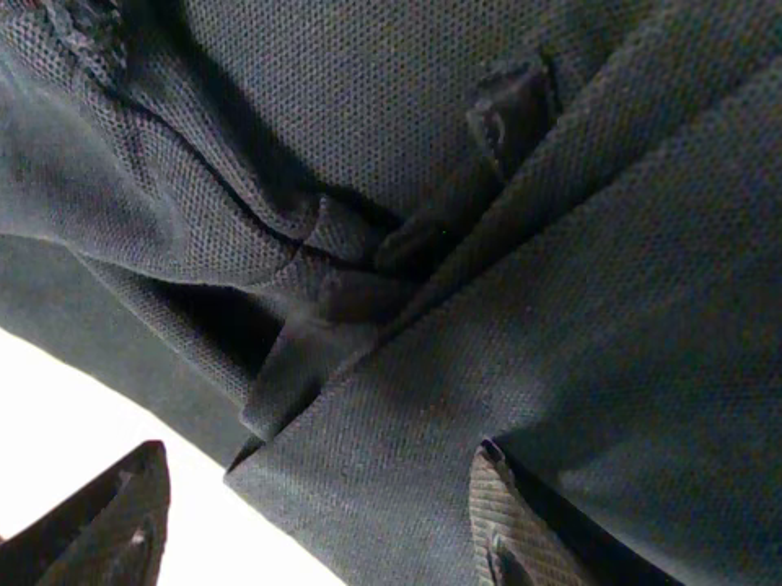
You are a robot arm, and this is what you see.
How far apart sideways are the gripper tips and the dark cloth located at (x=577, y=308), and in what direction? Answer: Right: 3.6 centimeters.
